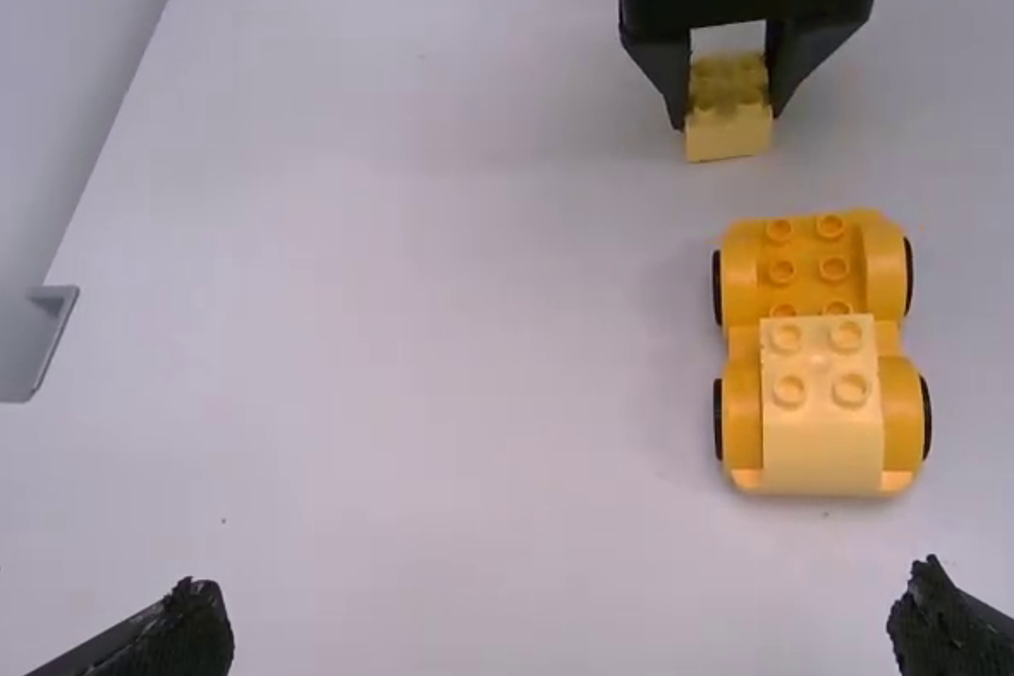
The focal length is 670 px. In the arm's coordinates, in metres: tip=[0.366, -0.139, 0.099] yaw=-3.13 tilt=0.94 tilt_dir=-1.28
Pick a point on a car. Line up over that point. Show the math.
Car: at (818, 356)
Going straight down, the gripper lands at: (699, 652)
Offset right in the image ≈ 0.047 m
Offset up in the image ≈ 0.075 m
Image right, in the arm's axes = (cos(yaw), sin(yaw)) = (cos(-3.13), sin(-3.13)) = (-1.000, -0.012)
Image up, in the arm's axes = (-sin(yaw), cos(yaw)) = (0.012, -1.000)
Move = offset right × image right + offset up × image up = 0.047 × (-1.000, -0.012) + 0.075 × (0.012, -1.000) = (-0.046, -0.076) m
New position = tip + move = (0.366, -0.139) + (-0.046, -0.076) = (0.320, -0.215) m
Distance to move = √((-0.046)² + (-0.076)²) = 0.089 m
Lined up before the move (within 0.02 m)? 0.089 ≥ 0.02, so no
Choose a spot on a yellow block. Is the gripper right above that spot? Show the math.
Yellow block: at (727, 109)
Going straight down, the gripper lands at: (699, 652)
Offset right in the image ≈ 0.032 m
Offset up in the image ≈ 0.188 m
Image right, in the arm's axes = (cos(yaw), sin(yaw)) = (cos(-3.13), sin(-3.13)) = (-1.000, -0.012)
Image up, in the arm's axes = (-sin(yaw), cos(yaw)) = (0.012, -1.000)
Move = offset right × image right + offset up × image up = 0.032 × (-1.000, -0.012) + 0.188 × (0.012, -1.000) = (-0.030, -0.188) m
New position = tip + move = (0.366, -0.139) + (-0.030, -0.188) = (0.336, -0.327) m
Distance to move = √((-0.030)² + (-0.188)²) = 0.190 m
Lined up (within 0.02 m)? 0.190 ≥ 0.02, so no
